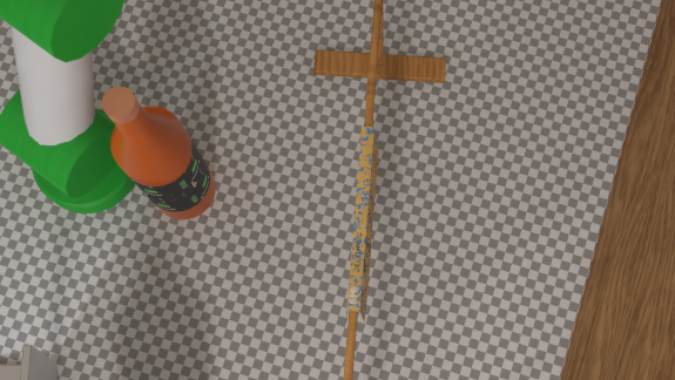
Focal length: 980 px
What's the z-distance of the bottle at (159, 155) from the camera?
The depth is 968 millimeters.

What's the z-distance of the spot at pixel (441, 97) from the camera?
The depth is 1191 millimeters.

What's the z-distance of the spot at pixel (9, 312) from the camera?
The depth is 1146 millimeters.

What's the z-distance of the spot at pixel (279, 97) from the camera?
The depth is 1200 millimeters.

